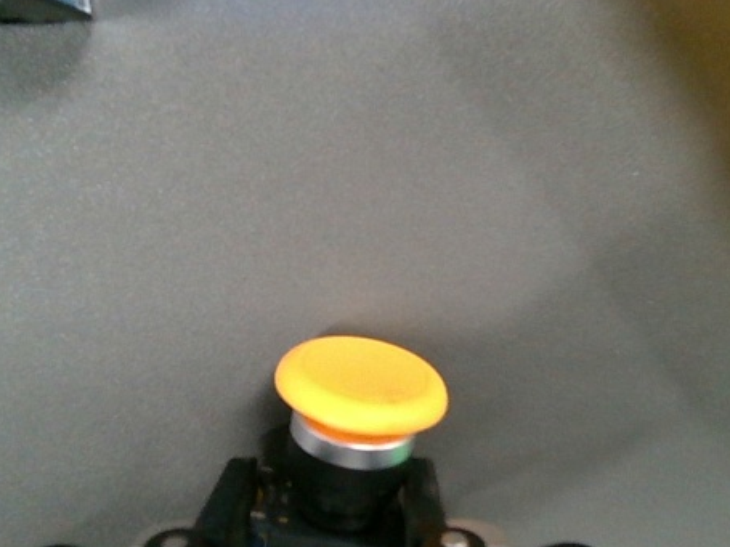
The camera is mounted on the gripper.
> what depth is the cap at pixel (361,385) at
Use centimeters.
roughly 13.6 centimeters
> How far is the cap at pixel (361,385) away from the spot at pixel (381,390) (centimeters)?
roughly 0.4 centimeters
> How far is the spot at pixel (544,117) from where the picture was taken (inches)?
roughly 5.9 inches
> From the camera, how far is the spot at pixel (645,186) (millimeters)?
roughly 155 millimeters
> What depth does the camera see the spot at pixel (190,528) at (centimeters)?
roughly 12.3 centimeters
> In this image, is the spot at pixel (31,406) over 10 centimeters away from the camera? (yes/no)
yes
